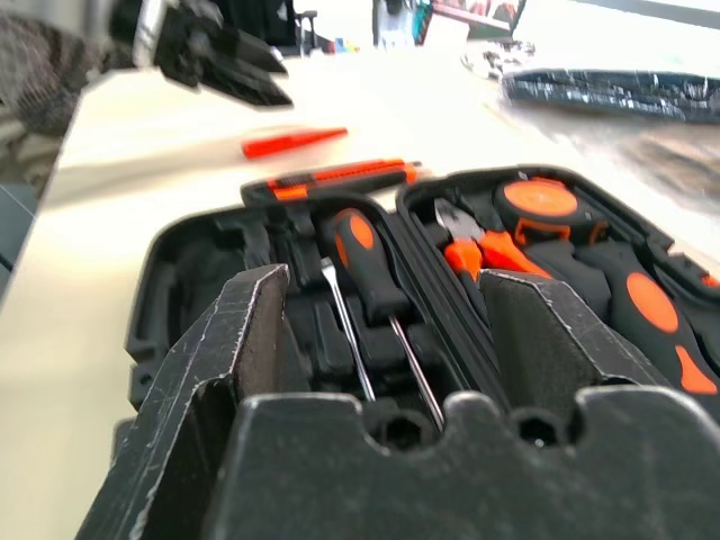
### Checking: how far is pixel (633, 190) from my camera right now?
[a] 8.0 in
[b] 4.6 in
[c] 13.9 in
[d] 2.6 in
c

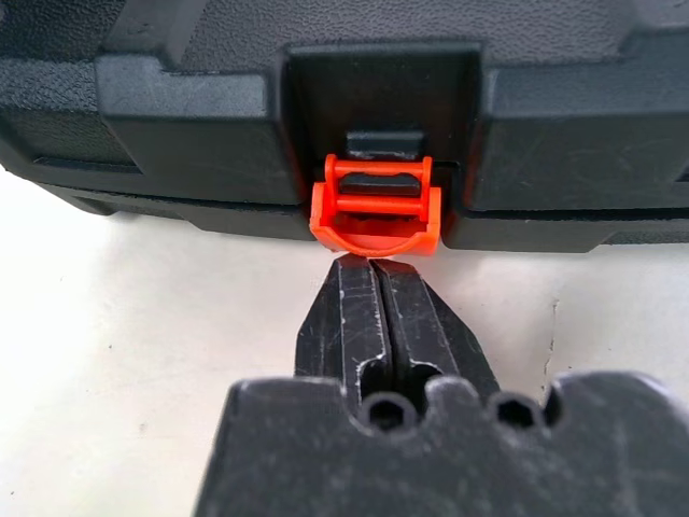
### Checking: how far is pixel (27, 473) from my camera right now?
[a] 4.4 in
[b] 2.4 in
a

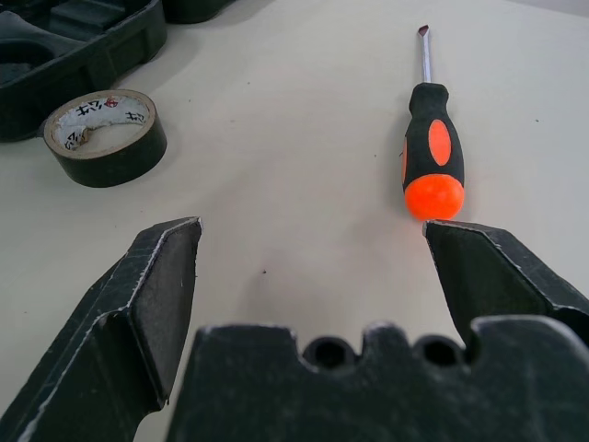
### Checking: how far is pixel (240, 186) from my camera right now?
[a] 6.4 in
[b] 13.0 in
a

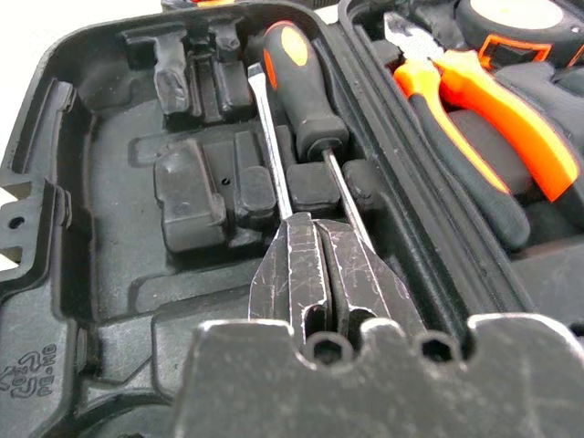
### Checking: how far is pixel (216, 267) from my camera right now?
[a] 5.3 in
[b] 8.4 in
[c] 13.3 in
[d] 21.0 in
a

